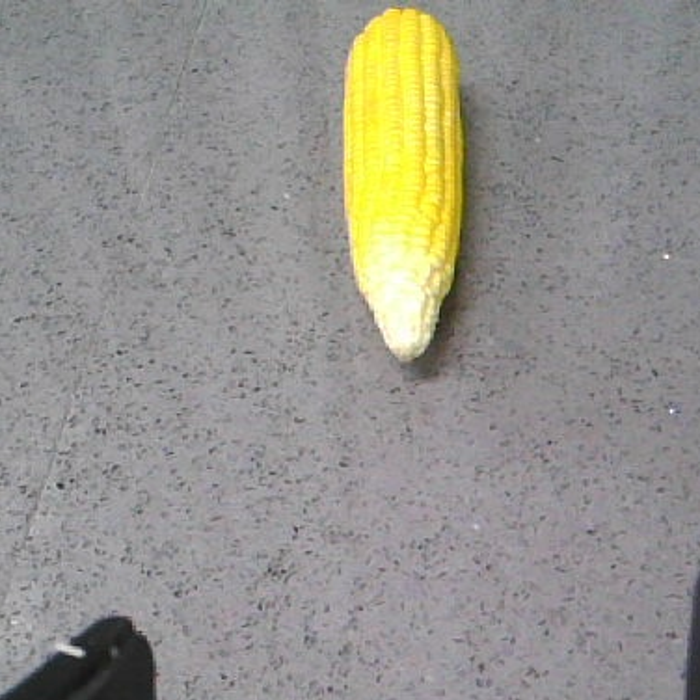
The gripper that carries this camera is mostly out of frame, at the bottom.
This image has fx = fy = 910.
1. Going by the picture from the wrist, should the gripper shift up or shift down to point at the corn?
up
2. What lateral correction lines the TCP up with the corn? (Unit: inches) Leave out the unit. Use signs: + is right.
-0.3
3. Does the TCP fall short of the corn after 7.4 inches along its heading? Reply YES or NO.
YES.
